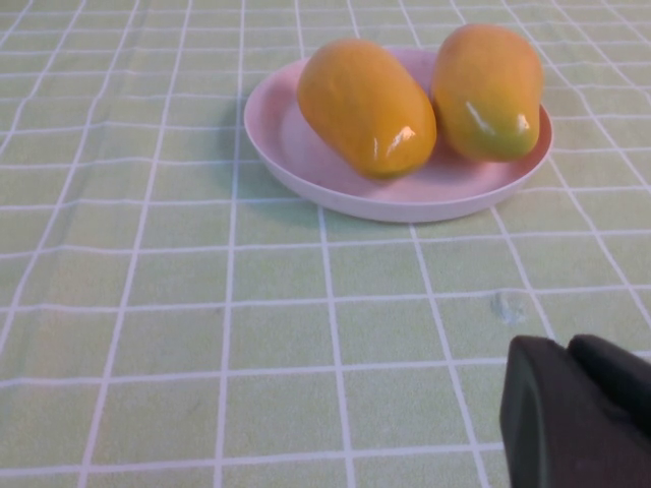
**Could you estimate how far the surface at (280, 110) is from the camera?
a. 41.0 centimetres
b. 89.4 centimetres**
a. 41.0 centimetres

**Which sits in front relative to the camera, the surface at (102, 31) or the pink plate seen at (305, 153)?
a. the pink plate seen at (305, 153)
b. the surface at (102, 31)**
a. the pink plate seen at (305, 153)

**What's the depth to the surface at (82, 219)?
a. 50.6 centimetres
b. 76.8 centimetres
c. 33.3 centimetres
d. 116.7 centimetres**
c. 33.3 centimetres

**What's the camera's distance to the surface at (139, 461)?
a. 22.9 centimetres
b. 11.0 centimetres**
a. 22.9 centimetres

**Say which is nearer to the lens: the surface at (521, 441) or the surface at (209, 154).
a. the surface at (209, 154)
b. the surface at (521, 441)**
b. the surface at (521, 441)

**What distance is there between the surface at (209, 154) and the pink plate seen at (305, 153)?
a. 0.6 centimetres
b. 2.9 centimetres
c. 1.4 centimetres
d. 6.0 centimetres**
d. 6.0 centimetres

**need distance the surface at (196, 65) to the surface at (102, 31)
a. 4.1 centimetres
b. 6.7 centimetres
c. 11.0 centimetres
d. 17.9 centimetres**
c. 11.0 centimetres

